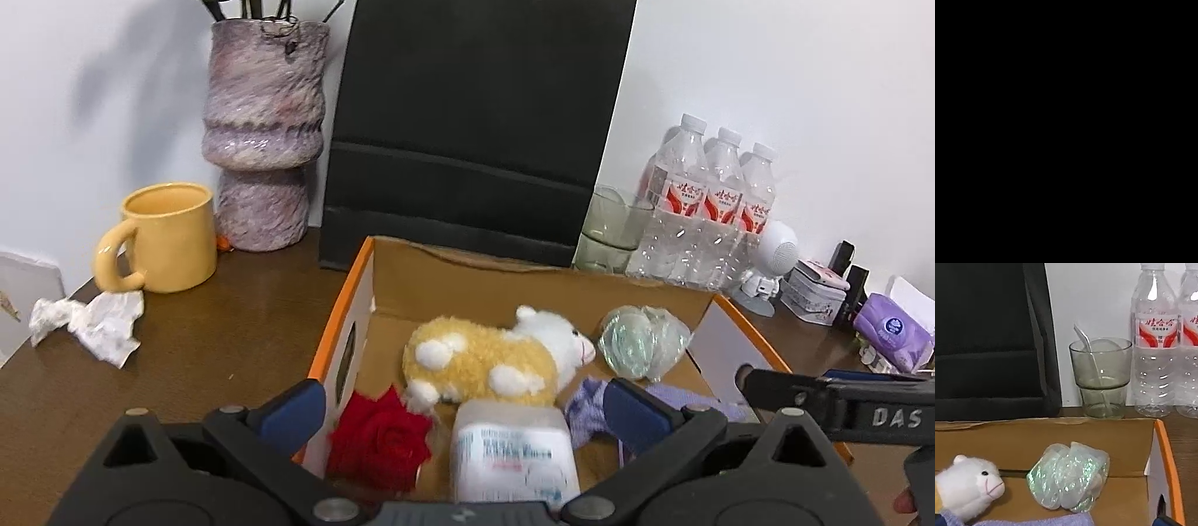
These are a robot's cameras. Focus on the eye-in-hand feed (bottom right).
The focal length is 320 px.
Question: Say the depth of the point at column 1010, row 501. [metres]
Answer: roughly 0.313 m

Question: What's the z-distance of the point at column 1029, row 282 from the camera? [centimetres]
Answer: roughly 35.5 cm

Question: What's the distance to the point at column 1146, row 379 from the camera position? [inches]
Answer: roughly 17.3 in

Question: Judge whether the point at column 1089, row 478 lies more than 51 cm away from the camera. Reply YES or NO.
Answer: NO

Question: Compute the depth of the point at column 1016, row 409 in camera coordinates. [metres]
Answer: roughly 0.410 m

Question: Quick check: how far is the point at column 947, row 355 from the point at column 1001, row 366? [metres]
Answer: roughly 0.077 m

